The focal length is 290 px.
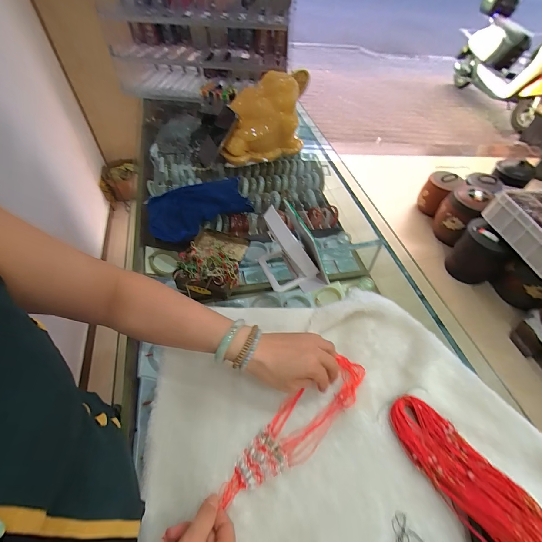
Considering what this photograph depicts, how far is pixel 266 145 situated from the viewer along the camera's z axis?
81.5 centimetres

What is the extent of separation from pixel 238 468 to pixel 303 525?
3.92 inches

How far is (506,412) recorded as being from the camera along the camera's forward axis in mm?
414

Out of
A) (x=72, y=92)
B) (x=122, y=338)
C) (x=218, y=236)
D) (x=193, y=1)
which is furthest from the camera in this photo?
(x=72, y=92)

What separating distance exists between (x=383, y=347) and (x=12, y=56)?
1.602 metres

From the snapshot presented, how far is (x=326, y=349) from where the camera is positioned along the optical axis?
40.5 centimetres

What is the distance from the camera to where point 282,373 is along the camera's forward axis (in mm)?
369

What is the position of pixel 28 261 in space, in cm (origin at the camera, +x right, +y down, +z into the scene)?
(-22.7, -0.9, 27.2)

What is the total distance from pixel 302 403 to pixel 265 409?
0.180ft

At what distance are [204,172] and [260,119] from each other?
0.731ft

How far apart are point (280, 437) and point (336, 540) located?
0.122m

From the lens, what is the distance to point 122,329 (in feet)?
1.225

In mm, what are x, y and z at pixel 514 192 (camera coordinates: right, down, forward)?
(1207, -387, 1439)

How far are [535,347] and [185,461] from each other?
1687 millimetres

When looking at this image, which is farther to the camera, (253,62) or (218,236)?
(253,62)

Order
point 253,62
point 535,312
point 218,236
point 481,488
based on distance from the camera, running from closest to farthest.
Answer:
point 481,488
point 218,236
point 253,62
point 535,312

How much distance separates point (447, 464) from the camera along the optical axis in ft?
1.198

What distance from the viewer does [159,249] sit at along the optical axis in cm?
68.8

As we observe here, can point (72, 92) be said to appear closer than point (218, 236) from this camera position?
No

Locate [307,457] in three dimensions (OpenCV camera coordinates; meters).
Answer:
(0.049, 0.249, 0.386)

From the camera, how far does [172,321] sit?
37.0 cm

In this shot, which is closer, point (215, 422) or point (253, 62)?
point (215, 422)

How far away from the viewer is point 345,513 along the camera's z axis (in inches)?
13.85
